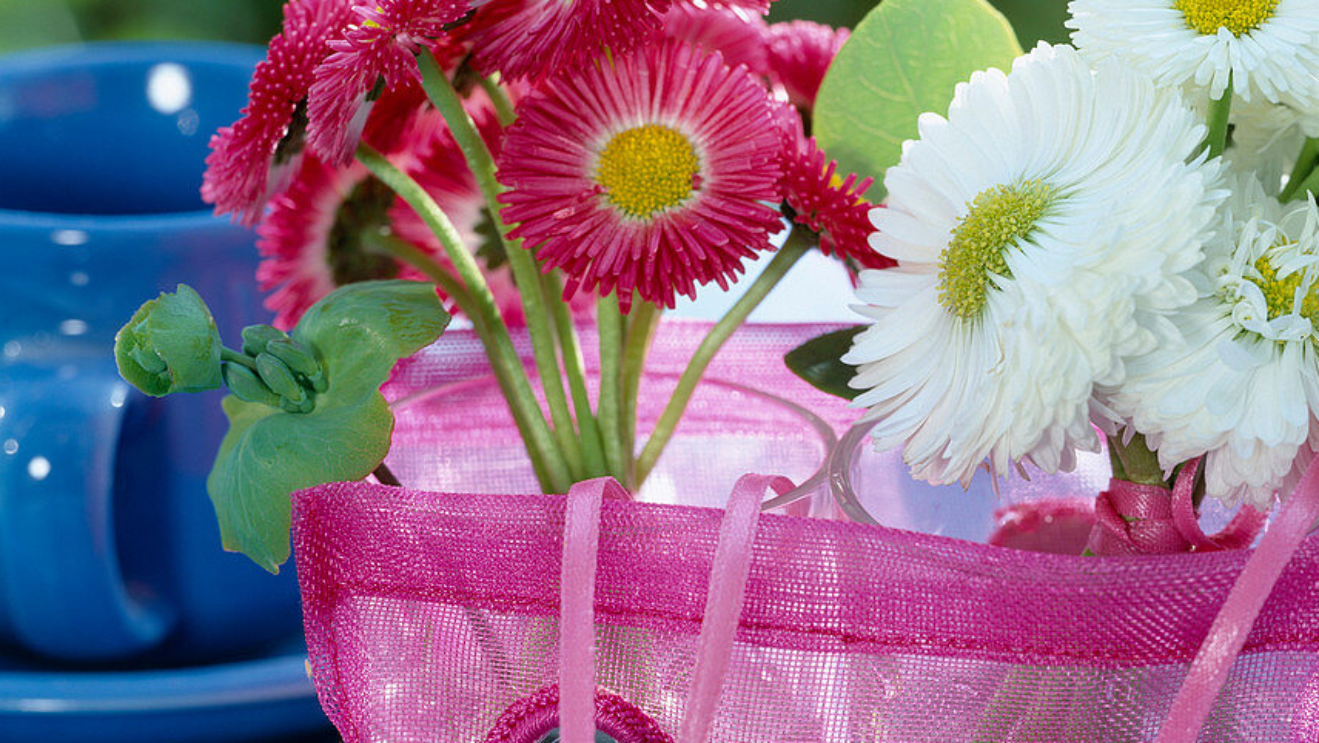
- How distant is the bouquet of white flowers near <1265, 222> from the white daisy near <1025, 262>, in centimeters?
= 3.4
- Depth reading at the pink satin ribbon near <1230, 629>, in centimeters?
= 37.6
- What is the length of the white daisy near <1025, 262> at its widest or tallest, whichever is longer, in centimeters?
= 6.1
